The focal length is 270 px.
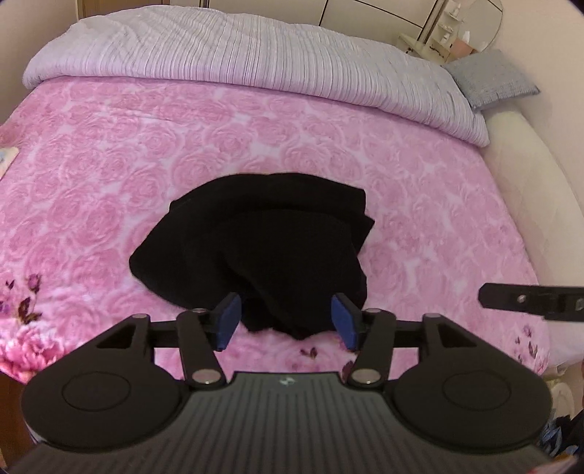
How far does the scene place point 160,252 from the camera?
1.369 ft

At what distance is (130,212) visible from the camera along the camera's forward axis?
0.493 meters

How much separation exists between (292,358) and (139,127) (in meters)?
0.677

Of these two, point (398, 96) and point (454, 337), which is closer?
point (454, 337)

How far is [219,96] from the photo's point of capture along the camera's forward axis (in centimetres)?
75.0

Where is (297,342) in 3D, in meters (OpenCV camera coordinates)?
(0.016, 0.187, 0.429)

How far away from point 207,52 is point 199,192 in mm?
568

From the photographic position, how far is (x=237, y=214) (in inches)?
17.91

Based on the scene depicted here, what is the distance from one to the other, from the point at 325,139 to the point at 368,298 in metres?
0.469

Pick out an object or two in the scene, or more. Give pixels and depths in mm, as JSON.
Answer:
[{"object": "grey pillow", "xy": [489, 78], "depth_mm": 797}, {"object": "black garment", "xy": [263, 248], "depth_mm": 428}, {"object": "pale ribbed duvet", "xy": [237, 54], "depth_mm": 745}, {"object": "pink rose-patterned bedspread", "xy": [109, 164], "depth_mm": 541}]

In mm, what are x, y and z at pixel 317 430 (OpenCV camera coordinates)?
(6, 40, 43)

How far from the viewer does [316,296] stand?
17.44 inches

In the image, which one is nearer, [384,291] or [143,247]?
[143,247]

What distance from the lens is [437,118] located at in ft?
2.937

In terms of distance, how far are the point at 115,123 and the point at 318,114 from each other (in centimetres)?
62.4

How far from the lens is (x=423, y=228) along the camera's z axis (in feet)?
2.117

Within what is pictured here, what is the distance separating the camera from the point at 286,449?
0.126 ft

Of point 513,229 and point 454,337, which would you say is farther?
point 513,229
